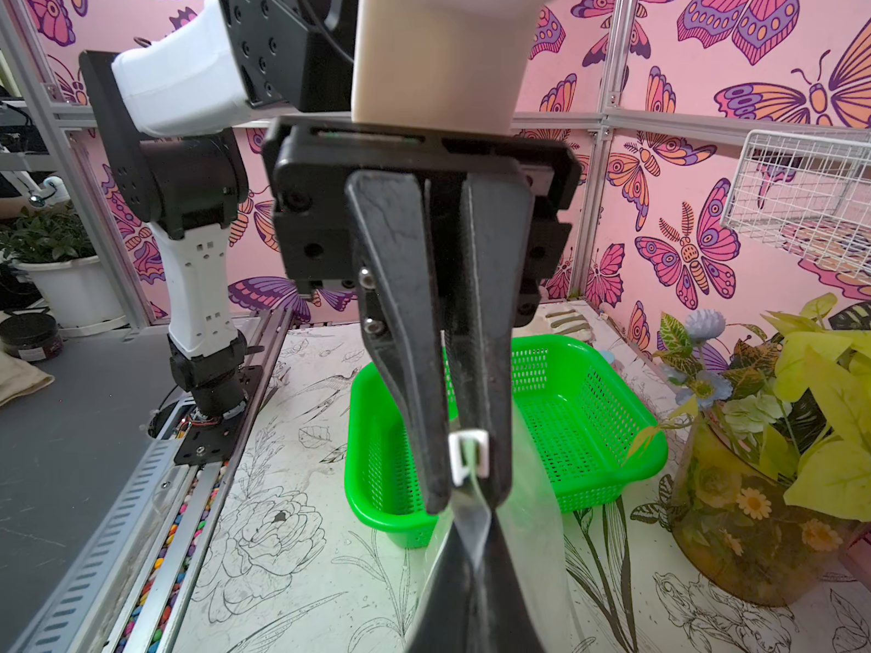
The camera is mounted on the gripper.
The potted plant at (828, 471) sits 274 mm from the gripper's fingertips.
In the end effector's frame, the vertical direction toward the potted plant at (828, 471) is down.
